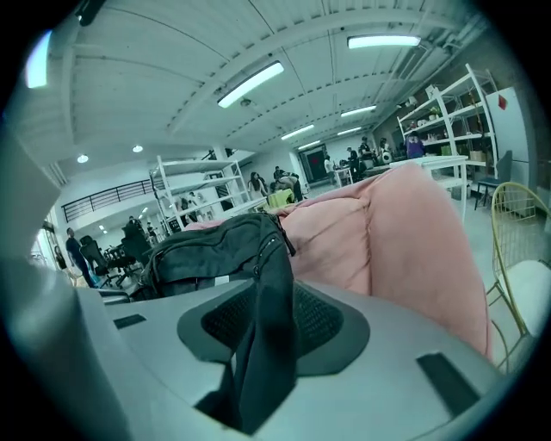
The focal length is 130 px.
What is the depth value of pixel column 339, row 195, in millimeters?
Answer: That's 253 millimeters.
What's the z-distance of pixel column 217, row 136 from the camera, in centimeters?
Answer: It's 338.4 centimeters away.
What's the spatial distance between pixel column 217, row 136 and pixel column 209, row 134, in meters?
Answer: ~0.318 meters
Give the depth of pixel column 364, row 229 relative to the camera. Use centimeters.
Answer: 21.3 centimeters from the camera.
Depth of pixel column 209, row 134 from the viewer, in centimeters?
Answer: About 310.5 centimeters.
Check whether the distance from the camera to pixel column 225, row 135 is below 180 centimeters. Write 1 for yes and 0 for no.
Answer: 0
